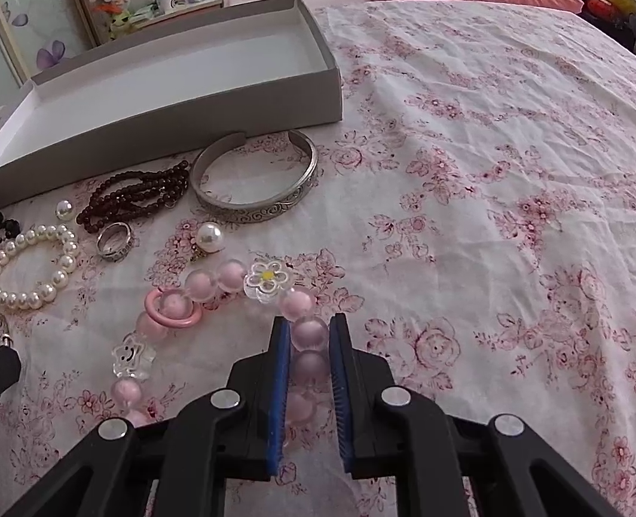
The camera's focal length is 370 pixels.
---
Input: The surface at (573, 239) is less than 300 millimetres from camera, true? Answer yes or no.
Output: yes
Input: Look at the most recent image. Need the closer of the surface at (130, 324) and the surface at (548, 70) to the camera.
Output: the surface at (130, 324)
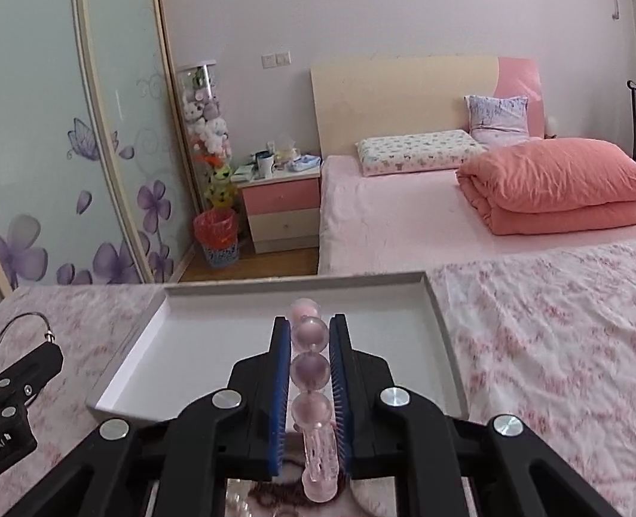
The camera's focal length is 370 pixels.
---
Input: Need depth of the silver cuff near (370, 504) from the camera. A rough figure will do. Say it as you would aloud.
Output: two hundred fourteen millimetres
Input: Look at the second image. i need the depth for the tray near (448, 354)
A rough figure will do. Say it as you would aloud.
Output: three hundred two millimetres
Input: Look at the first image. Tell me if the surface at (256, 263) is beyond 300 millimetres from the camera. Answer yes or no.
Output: no
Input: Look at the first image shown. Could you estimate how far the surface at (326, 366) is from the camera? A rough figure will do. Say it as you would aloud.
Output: one hundred nineteen millimetres
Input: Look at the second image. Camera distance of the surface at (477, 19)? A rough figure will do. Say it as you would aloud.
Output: one thousand seven hundred ninety-four millimetres
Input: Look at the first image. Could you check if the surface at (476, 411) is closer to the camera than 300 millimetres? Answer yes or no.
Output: yes
